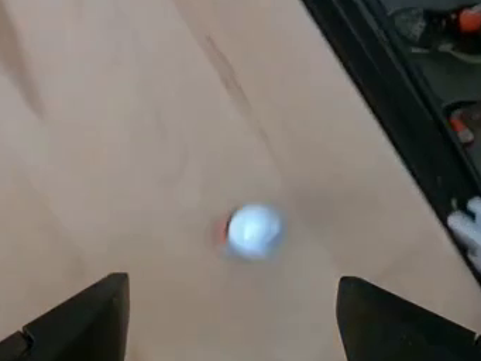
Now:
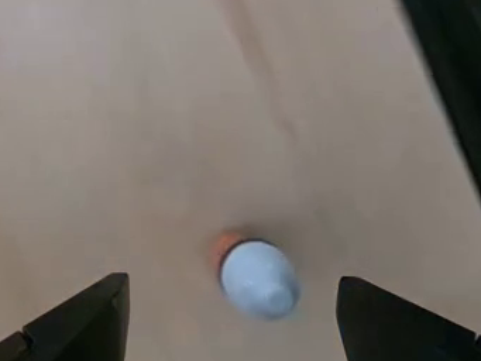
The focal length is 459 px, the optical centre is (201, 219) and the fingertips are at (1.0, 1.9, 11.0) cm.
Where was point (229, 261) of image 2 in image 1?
[233, 225]
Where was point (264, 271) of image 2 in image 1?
[260, 227]
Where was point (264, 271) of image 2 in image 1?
[260, 227]
